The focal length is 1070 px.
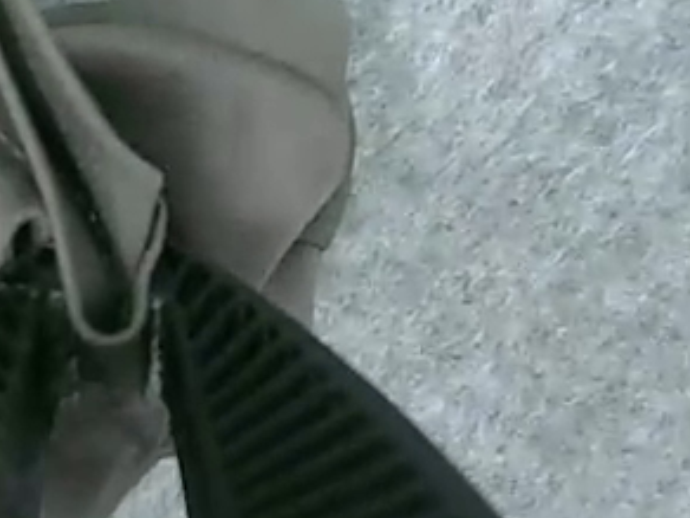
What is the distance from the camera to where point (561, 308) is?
0.618 ft

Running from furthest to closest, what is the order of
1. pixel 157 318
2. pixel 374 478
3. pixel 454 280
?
pixel 454 280, pixel 157 318, pixel 374 478

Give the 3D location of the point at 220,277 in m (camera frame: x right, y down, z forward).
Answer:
(-0.014, 0.002, 0.126)

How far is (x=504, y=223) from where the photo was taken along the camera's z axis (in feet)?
0.590

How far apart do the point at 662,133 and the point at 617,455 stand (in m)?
0.057

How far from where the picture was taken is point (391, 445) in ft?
0.333

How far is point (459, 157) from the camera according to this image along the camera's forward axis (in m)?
0.173

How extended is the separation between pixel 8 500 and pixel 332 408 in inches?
1.24

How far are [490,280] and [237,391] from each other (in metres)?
0.081

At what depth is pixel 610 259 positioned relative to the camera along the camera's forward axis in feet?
0.616

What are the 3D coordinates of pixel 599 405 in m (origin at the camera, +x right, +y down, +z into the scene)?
(0.042, 0.024, 0.197)

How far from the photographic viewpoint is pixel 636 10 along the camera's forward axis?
0.174 metres

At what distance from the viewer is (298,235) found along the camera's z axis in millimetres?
159

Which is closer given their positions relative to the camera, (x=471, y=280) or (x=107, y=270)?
(x=107, y=270)

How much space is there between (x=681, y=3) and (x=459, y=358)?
0.067m

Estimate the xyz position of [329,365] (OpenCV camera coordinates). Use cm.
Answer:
(-0.2, 1.1, 11.2)

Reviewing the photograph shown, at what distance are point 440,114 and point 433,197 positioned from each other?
0.53 inches

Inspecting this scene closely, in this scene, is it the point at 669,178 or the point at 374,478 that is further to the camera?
the point at 669,178

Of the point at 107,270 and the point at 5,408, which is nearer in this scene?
the point at 5,408

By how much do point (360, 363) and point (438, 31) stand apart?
0.055 m

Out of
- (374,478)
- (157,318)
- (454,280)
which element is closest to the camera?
(374,478)

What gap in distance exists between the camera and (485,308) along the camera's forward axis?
7.24 inches

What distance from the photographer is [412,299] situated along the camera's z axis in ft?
0.588
